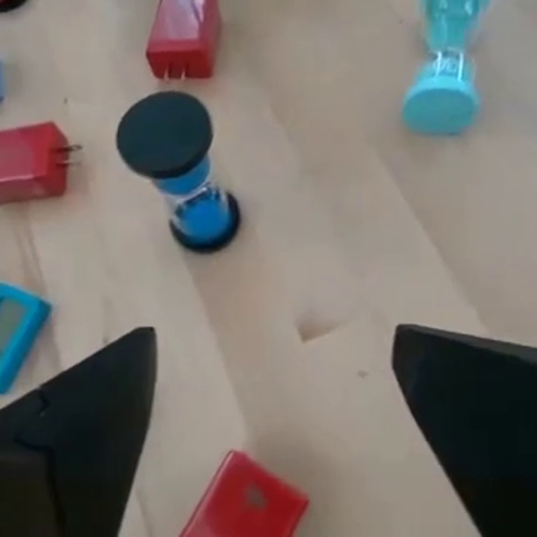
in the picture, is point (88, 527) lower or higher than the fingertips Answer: In the picture, point (88, 527) appears lower than the fingertips.
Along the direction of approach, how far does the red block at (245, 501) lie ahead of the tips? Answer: 8.0 centimetres ahead.
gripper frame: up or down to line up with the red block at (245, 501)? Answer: Shift down.
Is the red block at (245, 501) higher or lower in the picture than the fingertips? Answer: The red block at (245, 501) is lower in the picture.
